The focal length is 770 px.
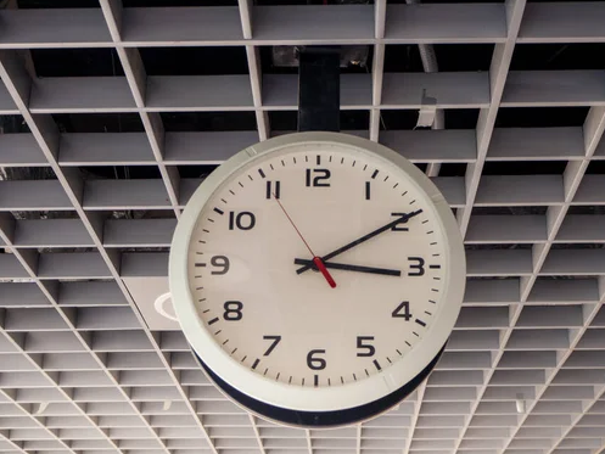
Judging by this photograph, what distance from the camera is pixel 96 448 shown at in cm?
579

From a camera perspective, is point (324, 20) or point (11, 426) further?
point (11, 426)

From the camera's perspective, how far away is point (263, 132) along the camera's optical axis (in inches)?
103

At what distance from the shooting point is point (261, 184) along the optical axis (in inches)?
65.2

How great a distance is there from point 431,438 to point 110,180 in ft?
11.2

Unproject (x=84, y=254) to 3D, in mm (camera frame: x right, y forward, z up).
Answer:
(-997, 3525, -128)

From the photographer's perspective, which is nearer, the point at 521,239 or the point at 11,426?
the point at 521,239

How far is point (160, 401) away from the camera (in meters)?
4.95

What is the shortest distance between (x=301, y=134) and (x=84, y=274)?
213 cm

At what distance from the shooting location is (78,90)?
250 cm

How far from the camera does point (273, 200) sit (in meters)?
1.65

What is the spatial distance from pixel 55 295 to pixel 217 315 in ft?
7.80

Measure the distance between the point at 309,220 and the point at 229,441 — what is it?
4.29 m

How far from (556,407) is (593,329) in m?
1.11

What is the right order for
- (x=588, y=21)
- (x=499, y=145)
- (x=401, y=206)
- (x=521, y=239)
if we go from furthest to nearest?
(x=521, y=239)
(x=499, y=145)
(x=588, y=21)
(x=401, y=206)

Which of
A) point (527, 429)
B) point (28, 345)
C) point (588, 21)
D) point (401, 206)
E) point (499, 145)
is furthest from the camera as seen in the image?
point (527, 429)

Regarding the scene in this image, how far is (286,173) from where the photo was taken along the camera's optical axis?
1662 millimetres

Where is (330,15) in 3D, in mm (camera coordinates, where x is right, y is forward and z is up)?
(79, 2183, 597)

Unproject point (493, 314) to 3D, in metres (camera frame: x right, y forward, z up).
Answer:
(0.98, 3.92, -0.45)

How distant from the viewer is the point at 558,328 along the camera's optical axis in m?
3.93

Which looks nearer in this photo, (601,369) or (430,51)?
(430,51)

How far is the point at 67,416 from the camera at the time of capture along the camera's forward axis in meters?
5.28

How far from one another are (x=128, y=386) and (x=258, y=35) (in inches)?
122
